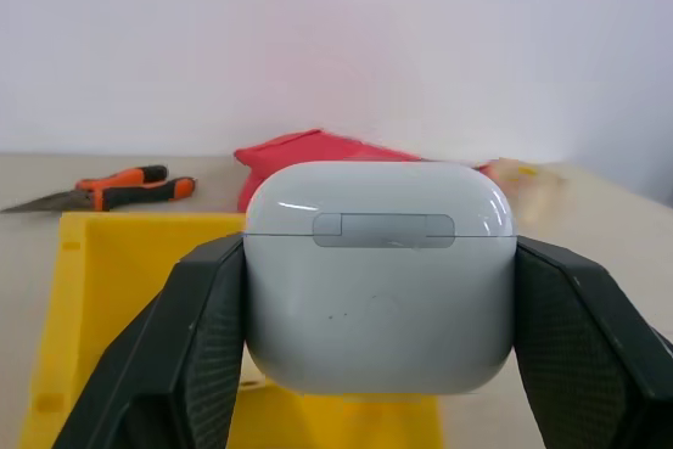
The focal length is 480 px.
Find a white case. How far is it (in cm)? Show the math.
Pixel: (380, 278)
Edges: (248, 278), (512, 278)
Size in the image = 512 - 248 = 264 px
Real size ≈ 4.9 cm
Distance from the camera = focal length * real size / size in the image = 480 * 4.9 / 264 = 8.9 cm
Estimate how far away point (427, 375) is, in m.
0.085
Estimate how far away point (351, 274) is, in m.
0.085
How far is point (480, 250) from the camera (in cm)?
8.6
